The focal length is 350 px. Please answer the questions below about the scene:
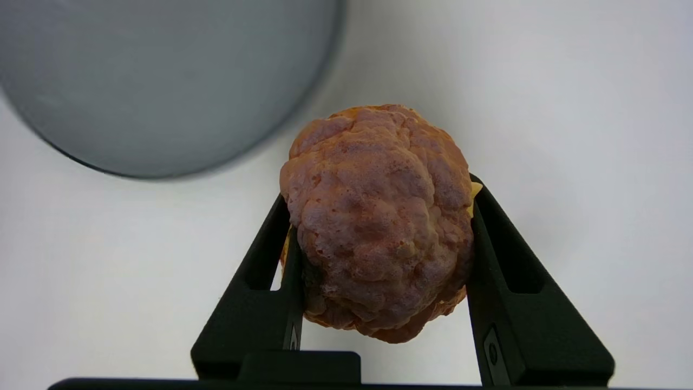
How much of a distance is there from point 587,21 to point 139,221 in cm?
34.1

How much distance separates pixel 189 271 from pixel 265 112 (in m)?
0.115

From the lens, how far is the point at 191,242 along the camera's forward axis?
23.2 cm

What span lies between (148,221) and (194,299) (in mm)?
60

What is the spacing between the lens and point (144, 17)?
23.7cm

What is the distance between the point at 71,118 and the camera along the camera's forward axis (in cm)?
22.4

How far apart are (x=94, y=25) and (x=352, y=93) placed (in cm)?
17.9

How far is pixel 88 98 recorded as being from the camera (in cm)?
22.8

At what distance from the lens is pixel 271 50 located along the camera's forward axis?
0.235 meters

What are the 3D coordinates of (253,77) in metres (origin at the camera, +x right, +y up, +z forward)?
(-0.063, 0.081, 0.233)

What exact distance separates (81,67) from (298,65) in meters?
0.143

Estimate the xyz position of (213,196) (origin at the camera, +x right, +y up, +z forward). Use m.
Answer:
(-0.090, 0.002, 0.235)

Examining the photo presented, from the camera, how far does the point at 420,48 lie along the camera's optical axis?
0.247m

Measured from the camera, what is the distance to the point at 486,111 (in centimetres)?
24.6

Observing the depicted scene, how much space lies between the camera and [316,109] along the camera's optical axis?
0.792 feet

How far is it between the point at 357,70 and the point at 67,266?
23.3 centimetres

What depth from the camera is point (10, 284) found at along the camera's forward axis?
226mm

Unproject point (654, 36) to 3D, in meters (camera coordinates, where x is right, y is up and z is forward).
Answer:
(0.218, 0.117, 0.250)
